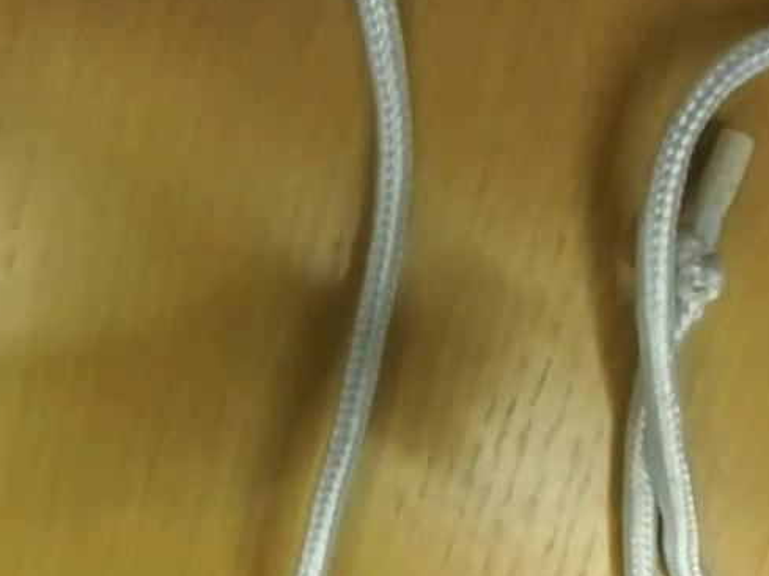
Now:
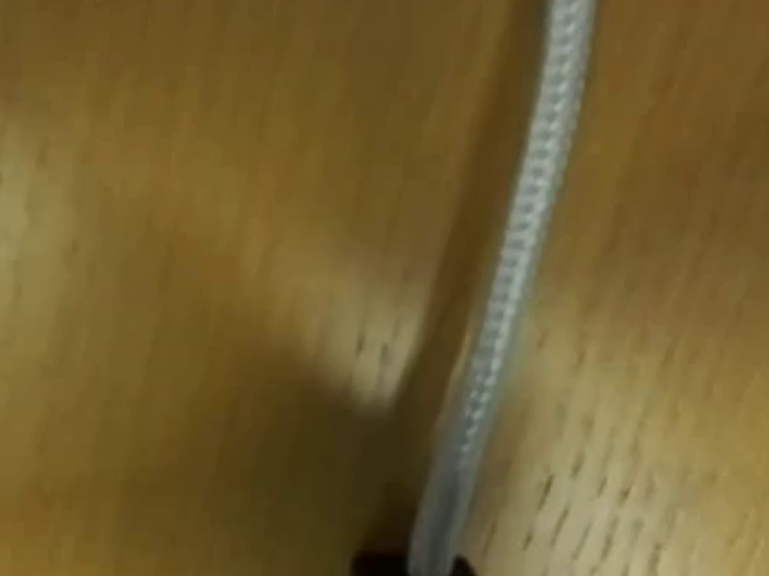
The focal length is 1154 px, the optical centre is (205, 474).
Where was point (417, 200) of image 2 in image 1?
[291, 294]
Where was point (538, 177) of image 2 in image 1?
[380, 279]
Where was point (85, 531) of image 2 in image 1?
[44, 536]
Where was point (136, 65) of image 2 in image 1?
[80, 197]
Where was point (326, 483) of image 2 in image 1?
[227, 503]
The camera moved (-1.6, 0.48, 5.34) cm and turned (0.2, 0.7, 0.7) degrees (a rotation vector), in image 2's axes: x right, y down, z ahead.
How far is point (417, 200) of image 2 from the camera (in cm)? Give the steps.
Match in image 1: (291, 294)
Lens distortion: small
Corrected for the turn = (291, 294) rotated by (-0.2, -0.7, -0.7) degrees = (275, 297)
Shift in x = 275 − 417 = -142 px
Pixels from centre = 275 − 205 = 70 px
Depth = (focal length × move right − pixels from centre × move ahead) ÷ shift = (1154 × (-1.6) − 70 × 5.34) ÷ (-142) = (-1846.4 − 373.8) ÷ (-142) = -2220.2 ÷ (-142) = 15.6 cm
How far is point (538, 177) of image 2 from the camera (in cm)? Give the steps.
Match in image 1: (380, 279)
Lens distortion: small
Corrected for the turn = (380, 279) rotated by (-0.2, -0.7, -0.7) degrees = (363, 281)
Shift in x = 363 − 538 = -175 px
Pixels from centre = 363 − 205 = 158 px
Depth = (focal length × move right − pixels from centre × move ahead) ÷ shift = (1154 × (-1.6) − 158 × 5.34) ÷ (-175) = (-1846.4 − 843.72) ÷ (-175) = -2690.12 ÷ (-175) = 15.4 cm
